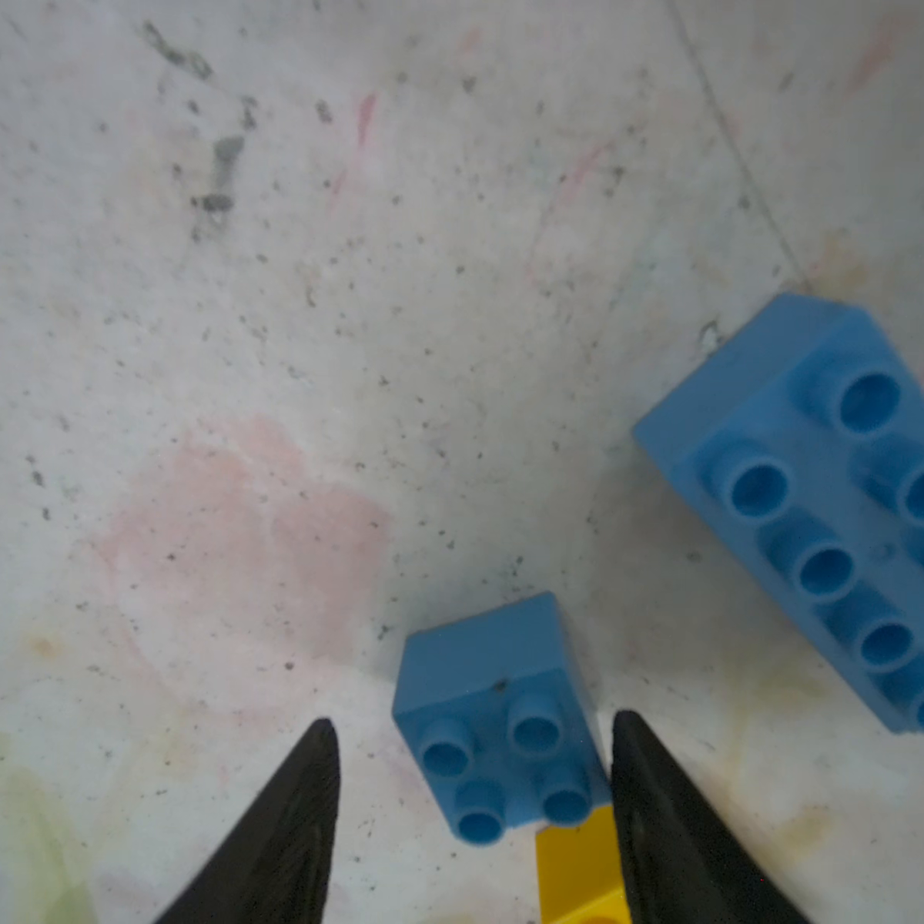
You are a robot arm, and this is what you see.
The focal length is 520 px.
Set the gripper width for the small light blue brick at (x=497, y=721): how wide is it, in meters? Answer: 0.030 m.
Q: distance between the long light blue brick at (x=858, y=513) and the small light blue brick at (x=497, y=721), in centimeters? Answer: 6.5 cm.
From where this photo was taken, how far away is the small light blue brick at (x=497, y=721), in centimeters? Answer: 8.9 cm.
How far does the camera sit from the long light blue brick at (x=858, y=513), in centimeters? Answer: 7.7 cm.
